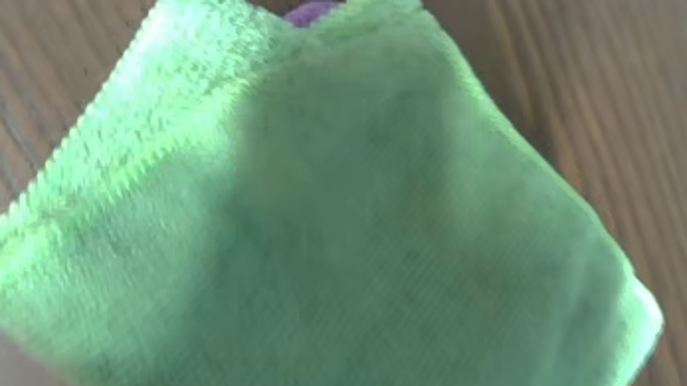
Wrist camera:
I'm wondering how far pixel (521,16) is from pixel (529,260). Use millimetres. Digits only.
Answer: 137
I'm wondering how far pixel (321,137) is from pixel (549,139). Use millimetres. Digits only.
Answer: 151
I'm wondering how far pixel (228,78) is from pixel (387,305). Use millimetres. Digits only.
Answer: 64
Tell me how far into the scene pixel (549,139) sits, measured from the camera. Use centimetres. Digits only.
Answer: 26.8
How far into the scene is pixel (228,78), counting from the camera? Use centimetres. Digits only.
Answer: 14.8
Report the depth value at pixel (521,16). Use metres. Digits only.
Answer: 0.264
